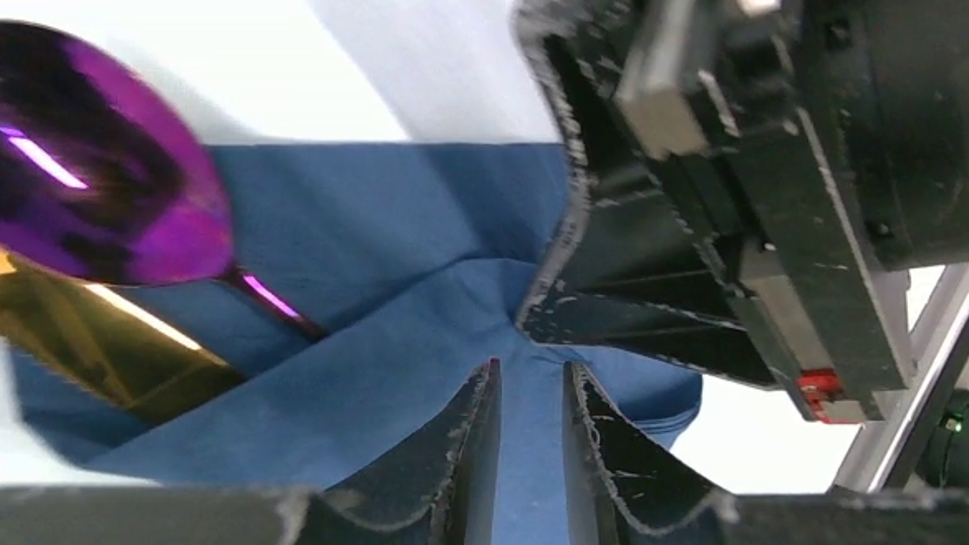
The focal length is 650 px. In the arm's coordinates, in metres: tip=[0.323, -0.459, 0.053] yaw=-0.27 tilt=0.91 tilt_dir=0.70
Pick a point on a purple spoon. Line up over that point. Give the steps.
Purple spoon: at (101, 194)
Going straight down, the gripper lands at: (444, 343)
Error right in the image ≈ -0.076 m
Error up in the image ≈ 0.041 m
Image right, in the arm's axes = (cos(yaw), sin(yaw)) = (cos(-0.27), sin(-0.27)) = (0.964, -0.267)
Image up, in the arm's axes = (-sin(yaw), cos(yaw)) = (0.267, 0.964)
Move = error right × image right + error up × image up = -0.076 × (0.964, -0.267) + 0.041 × (0.267, 0.964) = (-0.062, 0.060) m
New position = tip + move = (0.323, -0.459) + (-0.062, 0.060) = (0.261, -0.399) m
Distance to move = √((-0.062)² + 0.060²) = 0.086 m
Lined up before the move (within 0.02 m)? 0.086 ≥ 0.02, so no
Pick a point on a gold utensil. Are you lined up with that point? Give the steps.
Gold utensil: at (116, 337)
Going straight down, the gripper lands at: (444, 343)
Error right in the image ≈ -0.075 m
Error up in the image ≈ 0.013 m
Image right, in the arm's axes = (cos(yaw), sin(yaw)) = (cos(-0.27), sin(-0.27)) = (0.964, -0.267)
Image up, in the arm's axes = (-sin(yaw), cos(yaw)) = (0.267, 0.964)
Move = error right × image right + error up × image up = -0.075 × (0.964, -0.267) + 0.013 × (0.267, 0.964) = (-0.069, 0.033) m
New position = tip + move = (0.323, -0.459) + (-0.069, 0.033) = (0.254, -0.426) m
Distance to move = √((-0.069)² + 0.033²) = 0.076 m
Lined up (within 0.02 m)? 0.076 ≥ 0.02, so no
